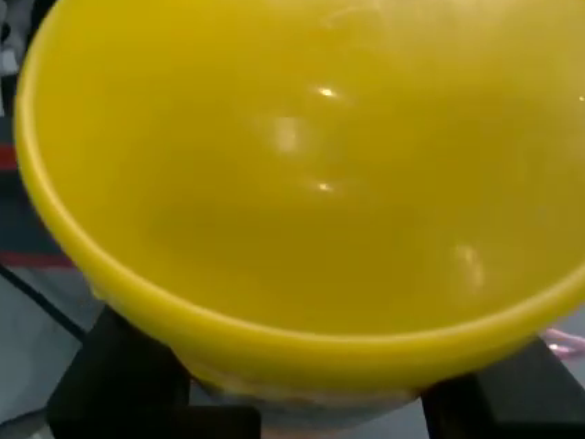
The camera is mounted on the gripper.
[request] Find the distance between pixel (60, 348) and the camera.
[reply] 100.0 cm
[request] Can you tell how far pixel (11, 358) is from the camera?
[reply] 99.5 cm
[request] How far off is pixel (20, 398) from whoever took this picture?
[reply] 97.9 cm
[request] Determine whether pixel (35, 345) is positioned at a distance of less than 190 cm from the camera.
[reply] yes
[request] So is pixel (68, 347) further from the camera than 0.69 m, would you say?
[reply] yes
